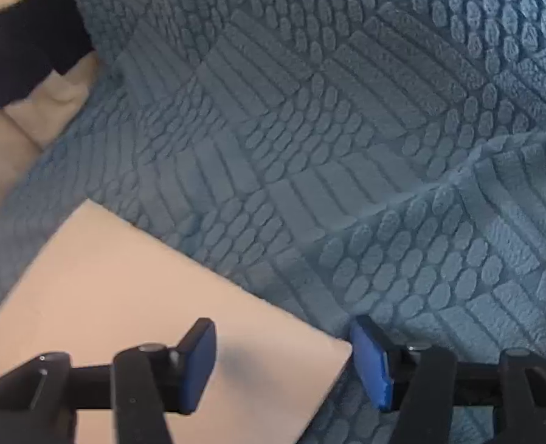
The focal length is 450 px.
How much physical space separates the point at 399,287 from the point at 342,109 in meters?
0.086

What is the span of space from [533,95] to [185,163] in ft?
0.572

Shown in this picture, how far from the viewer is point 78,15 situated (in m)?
0.300

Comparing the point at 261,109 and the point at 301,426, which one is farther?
the point at 261,109

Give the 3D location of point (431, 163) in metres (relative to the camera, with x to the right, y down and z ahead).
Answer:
(0.065, -0.024, 0.175)

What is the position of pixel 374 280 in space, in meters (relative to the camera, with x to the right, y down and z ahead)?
(0.038, 0.021, 0.163)

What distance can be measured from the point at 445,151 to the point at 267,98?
94 millimetres

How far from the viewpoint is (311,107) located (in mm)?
207

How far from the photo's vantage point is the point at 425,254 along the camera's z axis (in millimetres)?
161

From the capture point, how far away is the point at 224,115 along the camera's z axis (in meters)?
0.238

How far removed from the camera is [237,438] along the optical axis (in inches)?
5.46

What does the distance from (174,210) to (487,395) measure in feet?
0.574

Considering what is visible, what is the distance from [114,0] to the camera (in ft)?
0.869

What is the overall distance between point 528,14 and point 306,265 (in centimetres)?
13.0

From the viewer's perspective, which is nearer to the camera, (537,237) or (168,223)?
(537,237)

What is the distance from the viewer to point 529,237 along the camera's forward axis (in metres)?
0.148

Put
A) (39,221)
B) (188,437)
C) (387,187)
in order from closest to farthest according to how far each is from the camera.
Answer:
(188,437) → (387,187) → (39,221)

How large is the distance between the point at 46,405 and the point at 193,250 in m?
0.137

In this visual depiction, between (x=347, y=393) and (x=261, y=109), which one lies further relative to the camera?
(x=261, y=109)

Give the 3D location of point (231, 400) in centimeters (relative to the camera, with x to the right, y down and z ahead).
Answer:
(-1.5, 6.4, 15.2)

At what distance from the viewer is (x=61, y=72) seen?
0.310 m

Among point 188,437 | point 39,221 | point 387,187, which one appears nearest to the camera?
point 188,437

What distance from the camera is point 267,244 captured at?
18.9 cm
